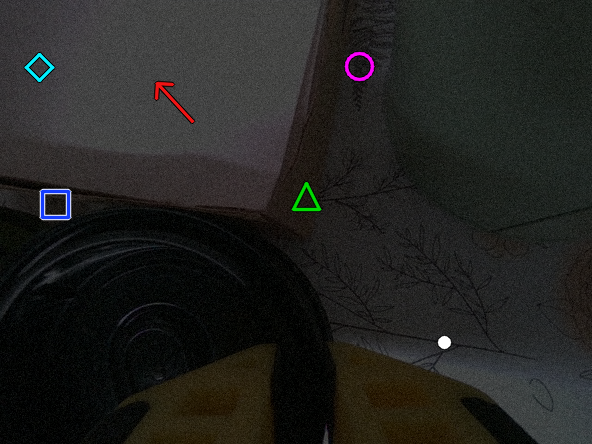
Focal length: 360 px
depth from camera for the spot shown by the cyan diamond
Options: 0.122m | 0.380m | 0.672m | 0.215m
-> 0.122m
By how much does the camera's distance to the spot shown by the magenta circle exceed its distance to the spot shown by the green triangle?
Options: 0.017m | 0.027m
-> 0.027m
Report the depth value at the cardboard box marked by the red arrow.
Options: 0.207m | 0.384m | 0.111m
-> 0.111m
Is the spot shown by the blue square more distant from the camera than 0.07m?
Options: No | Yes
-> Yes
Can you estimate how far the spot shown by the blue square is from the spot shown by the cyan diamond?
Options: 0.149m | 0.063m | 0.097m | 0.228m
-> 0.063m
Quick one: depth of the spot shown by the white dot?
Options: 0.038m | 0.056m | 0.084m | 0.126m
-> 0.126m
